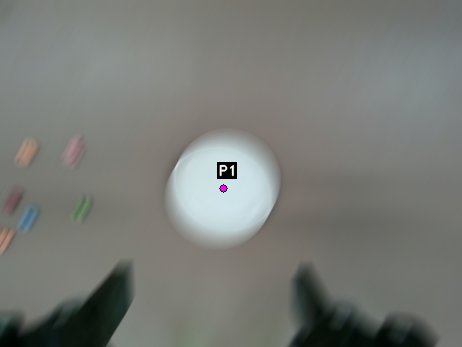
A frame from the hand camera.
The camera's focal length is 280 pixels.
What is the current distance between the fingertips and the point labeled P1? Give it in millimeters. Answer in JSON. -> {"estimate_mm": 377}
